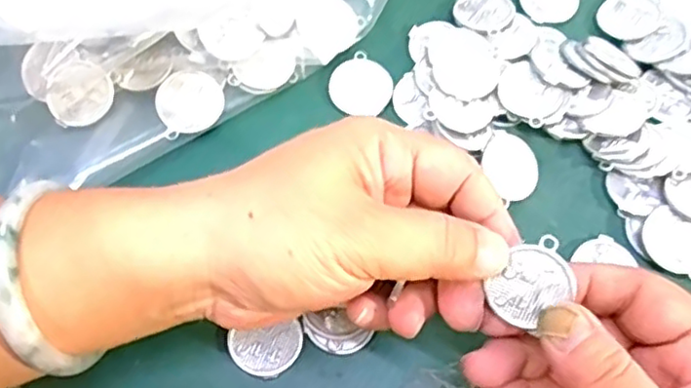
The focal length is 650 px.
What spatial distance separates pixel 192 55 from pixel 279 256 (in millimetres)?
140

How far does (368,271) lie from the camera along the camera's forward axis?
202 millimetres

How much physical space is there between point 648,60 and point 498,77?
78 millimetres

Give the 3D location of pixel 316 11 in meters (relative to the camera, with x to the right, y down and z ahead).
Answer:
(-0.014, -0.087, 0.311)

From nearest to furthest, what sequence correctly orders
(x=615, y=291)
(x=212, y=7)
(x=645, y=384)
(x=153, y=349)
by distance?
1. (x=645, y=384)
2. (x=615, y=291)
3. (x=153, y=349)
4. (x=212, y=7)

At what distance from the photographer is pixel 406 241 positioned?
20.2 cm

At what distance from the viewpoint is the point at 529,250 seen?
0.724 feet

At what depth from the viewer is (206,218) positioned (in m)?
0.20

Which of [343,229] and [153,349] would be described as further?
[153,349]

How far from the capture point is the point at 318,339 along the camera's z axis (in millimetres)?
264

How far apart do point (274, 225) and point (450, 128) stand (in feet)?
0.40

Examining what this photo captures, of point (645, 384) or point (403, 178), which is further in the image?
point (403, 178)

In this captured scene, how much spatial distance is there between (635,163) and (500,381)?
12.7cm

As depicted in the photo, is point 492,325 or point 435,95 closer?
point 492,325

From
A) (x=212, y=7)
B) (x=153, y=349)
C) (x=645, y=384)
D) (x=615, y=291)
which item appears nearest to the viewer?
(x=645, y=384)

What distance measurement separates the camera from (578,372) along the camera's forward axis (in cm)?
20.0

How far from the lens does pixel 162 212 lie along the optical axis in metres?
0.21

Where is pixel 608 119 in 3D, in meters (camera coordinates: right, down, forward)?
(0.120, -0.034, 0.298)

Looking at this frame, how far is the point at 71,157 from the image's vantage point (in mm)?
290

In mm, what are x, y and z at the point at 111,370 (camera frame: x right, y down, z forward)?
(-93, 70, 257)

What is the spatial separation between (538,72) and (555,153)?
3.8 cm

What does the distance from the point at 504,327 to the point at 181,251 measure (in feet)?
0.38

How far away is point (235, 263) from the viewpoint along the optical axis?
0.654 feet
